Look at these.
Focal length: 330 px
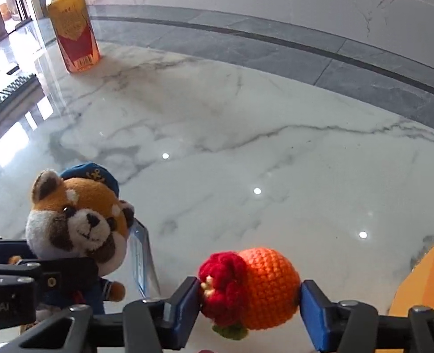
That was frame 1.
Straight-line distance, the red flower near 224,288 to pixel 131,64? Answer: Just about 49.4 centimeters.
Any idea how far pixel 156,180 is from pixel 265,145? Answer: Straight line: 12.4 centimeters.
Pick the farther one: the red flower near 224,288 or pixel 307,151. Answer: Pixel 307,151 is more distant.
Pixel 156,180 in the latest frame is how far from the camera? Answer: Roughly 34.4 centimeters from the viewpoint.
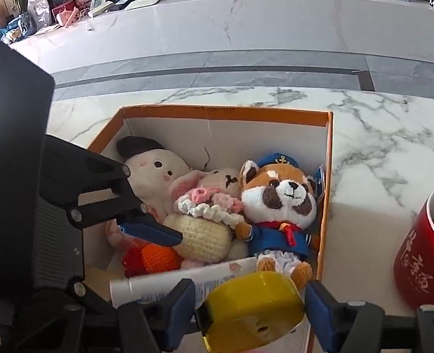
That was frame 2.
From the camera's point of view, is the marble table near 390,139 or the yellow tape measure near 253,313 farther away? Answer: The marble table is farther.
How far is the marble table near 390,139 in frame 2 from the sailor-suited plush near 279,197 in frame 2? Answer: 24.1 centimeters or so.
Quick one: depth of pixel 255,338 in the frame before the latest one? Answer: 22.9 centimeters.
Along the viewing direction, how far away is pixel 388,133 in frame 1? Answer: I'd estimate 36.8 centimeters.
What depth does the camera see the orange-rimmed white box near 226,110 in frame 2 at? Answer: The camera is 30.8 centimeters from the orange-rimmed white box near 226,110 in frame 2.
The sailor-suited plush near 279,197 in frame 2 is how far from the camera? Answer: About 27.2 centimeters.
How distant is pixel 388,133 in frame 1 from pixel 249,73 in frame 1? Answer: Just about 21.5 centimeters.
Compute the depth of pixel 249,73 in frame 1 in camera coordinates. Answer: Pixel 249,73 in frame 1 sits about 47.3 centimeters away.
